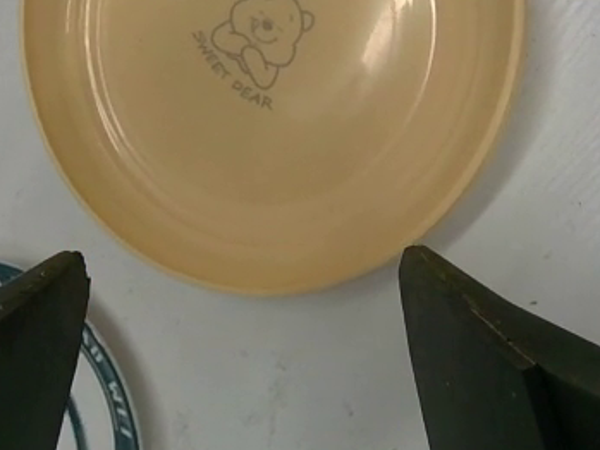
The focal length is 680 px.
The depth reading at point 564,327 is 253 mm.
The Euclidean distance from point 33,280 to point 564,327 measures 197 mm.
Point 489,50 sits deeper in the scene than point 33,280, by 100 mm.
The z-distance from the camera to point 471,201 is 258 mm.
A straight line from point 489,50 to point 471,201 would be 61 mm long.
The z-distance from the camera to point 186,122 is 275 mm.
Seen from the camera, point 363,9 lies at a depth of 243 mm.
